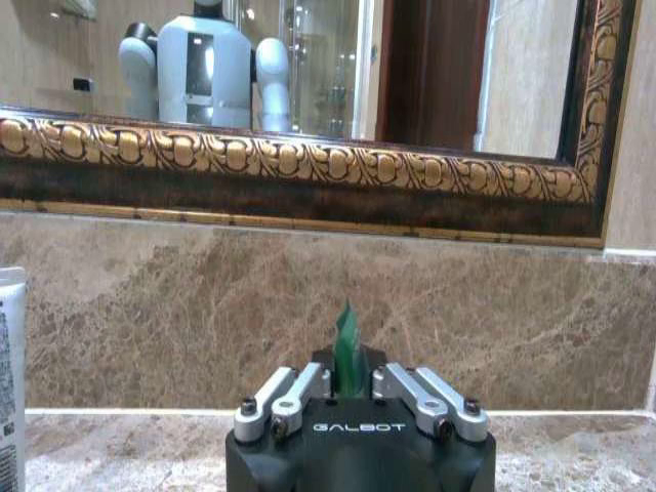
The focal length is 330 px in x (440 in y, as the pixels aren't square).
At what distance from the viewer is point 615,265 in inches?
12.44

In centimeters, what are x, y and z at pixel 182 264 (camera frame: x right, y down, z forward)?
(-12.2, 0.8, 27.4)

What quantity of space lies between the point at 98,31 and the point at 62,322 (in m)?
2.77

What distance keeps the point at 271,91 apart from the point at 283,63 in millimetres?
77

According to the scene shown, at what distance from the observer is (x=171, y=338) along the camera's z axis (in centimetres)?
27.9

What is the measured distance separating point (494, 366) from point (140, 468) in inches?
11.88

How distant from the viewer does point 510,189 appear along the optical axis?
28.2cm

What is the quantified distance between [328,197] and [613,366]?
31.1 centimetres

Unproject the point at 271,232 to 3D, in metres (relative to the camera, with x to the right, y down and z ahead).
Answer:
(-0.050, -0.012, 0.278)

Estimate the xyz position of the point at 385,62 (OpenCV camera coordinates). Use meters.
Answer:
(0.221, -0.579, 1.352)

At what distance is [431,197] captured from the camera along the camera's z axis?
28.5 centimetres

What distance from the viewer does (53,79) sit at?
6.754 ft

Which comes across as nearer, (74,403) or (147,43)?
(74,403)

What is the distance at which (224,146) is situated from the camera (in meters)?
0.25

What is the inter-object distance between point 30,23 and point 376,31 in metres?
1.92

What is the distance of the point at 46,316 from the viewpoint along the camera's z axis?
26.6 cm

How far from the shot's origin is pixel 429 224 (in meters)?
0.30

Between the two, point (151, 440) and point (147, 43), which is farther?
point (147, 43)

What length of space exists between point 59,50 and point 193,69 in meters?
1.77

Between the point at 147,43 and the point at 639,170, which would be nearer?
the point at 639,170

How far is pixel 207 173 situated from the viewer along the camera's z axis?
0.852 ft
